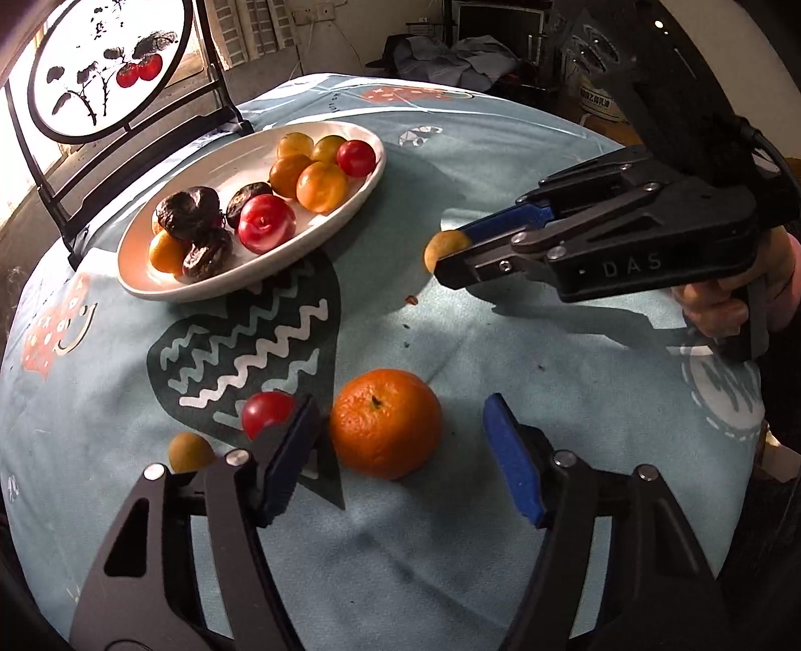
- the large orange near column 385, row 428 width, estimated: 42 mm
- depth reading for the white plate near column 246, row 161: 288 mm
- the large orange near column 385, row 428 distance from viewpoint: 101 mm
